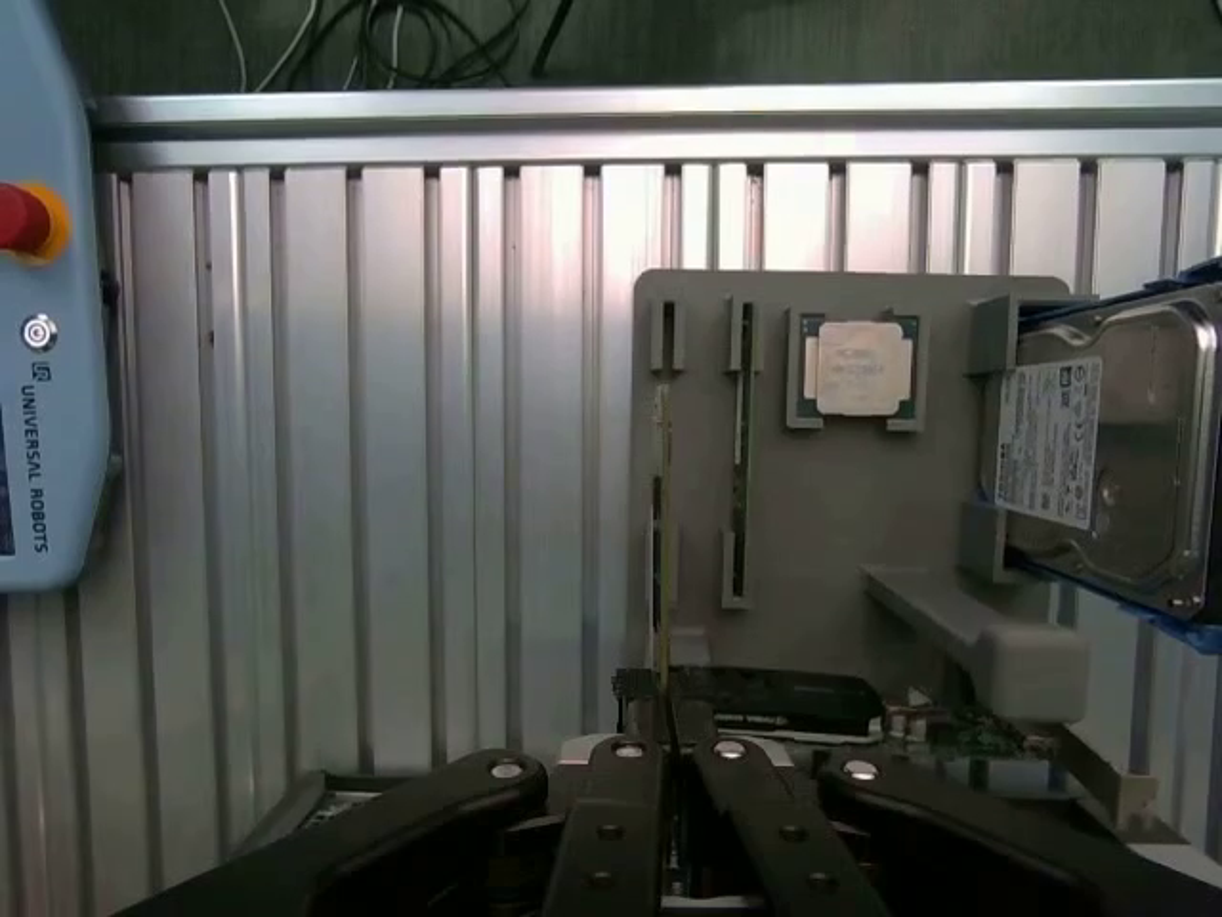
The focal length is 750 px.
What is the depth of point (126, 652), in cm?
39.8
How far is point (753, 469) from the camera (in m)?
0.36
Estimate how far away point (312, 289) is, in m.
0.38
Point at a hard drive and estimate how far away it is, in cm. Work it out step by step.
Location: (1100, 444)
Opposite edges: (1101, 304), (1101, 591)
Size in the image = 591 − 304 = 287 px
Physical size ≈ 10.3 cm
Depth = focal length × physical size ÷ size in the image = 750 × 10.3 ÷ 287 = 26.9 cm
